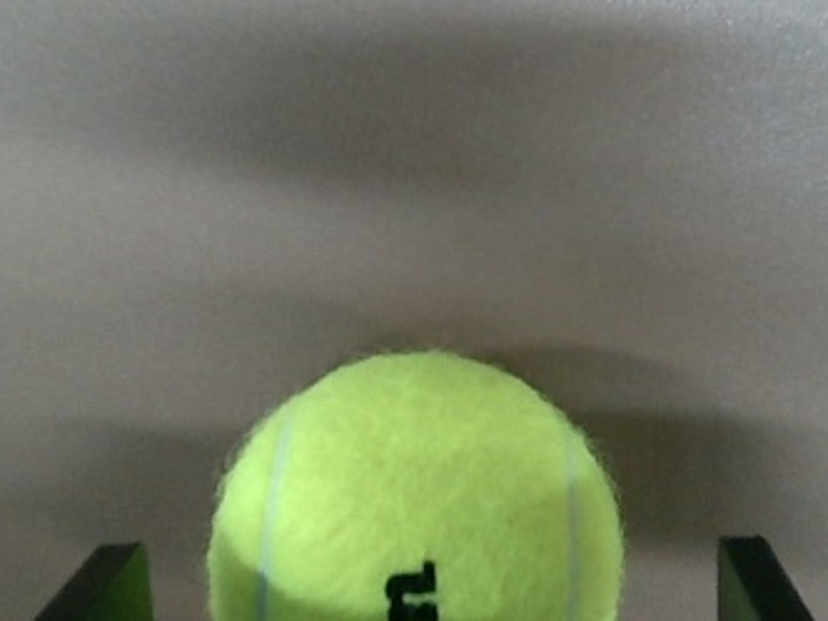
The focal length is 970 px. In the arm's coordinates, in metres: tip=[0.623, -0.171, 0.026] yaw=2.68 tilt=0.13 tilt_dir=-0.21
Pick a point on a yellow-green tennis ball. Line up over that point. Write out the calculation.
Yellow-green tennis ball: pixel (412, 569)
Going straight down, the gripper lands at: (436, 564)
Offset right in the picture ≈ 0.003 m
Offset up in the picture ≈ 0.015 m
Picture right, in the arm's axes = (cos(yaw), sin(yaw)) = (cos(2.68), sin(2.68)) = (-0.895, 0.445)
Picture up, in the arm's axes = (-sin(yaw), cos(yaw)) = (-0.445, -0.895)
Move = offset right * picture right + offset up * picture up = 0.003 * (-0.895, 0.445) + 0.015 * (-0.445, -0.895) = (-0.009, -0.012) m
Target = tip + move = (0.623, -0.171) + (-0.009, -0.012) = (0.614, -0.183) m
Distance to move = sqrt((-0.009)^2 + (-0.012)^2) = 0.015 m
Lined up before the move (within 0.02 m)? 0.015 < 0.02, so yes
